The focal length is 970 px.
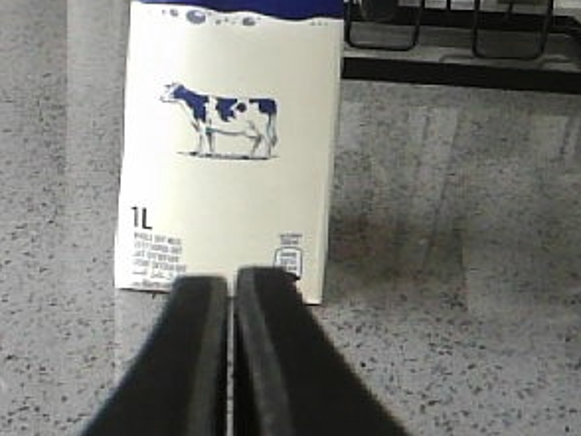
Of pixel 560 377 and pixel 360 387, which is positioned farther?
pixel 560 377

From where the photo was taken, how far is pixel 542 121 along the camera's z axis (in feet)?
1.743

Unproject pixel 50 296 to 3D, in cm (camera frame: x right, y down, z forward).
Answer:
(-8.5, 2.8, 34.6)

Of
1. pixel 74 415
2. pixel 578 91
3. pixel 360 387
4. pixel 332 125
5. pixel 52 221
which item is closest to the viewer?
pixel 360 387

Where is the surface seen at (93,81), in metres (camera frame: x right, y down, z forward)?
(-0.110, -0.076, 0.537)

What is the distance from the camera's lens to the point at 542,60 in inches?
23.88

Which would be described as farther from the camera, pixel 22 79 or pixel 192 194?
pixel 22 79

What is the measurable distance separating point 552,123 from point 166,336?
46.7cm

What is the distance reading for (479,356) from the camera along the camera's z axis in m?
0.334

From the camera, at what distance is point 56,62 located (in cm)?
56.1

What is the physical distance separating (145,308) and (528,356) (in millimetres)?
130

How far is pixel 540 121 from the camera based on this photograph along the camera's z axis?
1.743 feet

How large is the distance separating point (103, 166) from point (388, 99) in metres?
0.178

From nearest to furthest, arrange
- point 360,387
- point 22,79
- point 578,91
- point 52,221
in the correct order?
1. point 360,387
2. point 52,221
3. point 22,79
4. point 578,91

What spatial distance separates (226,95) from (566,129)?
0.278 m

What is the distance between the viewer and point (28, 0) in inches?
26.17

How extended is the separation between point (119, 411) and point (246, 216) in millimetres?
242

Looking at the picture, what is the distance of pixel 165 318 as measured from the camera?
101 millimetres

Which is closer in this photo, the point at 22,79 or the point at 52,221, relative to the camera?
the point at 52,221

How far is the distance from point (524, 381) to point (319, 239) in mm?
79

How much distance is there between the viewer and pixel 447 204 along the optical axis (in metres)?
0.432

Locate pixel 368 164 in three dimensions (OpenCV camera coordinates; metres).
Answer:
(0.037, -0.025, 0.463)

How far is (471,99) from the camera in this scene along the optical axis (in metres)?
0.553
